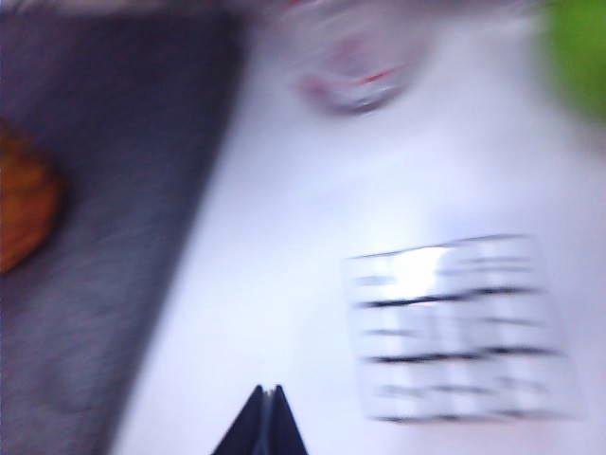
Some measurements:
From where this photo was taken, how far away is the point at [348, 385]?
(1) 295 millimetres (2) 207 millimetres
(2) 207 millimetres
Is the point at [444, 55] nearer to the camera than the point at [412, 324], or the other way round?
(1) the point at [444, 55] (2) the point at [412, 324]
(2) the point at [412, 324]
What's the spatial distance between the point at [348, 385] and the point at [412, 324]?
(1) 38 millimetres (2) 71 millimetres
(2) 71 millimetres
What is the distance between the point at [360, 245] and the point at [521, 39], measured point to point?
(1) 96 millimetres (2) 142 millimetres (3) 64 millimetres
(2) 142 millimetres
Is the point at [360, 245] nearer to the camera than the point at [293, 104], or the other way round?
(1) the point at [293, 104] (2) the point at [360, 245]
(2) the point at [360, 245]
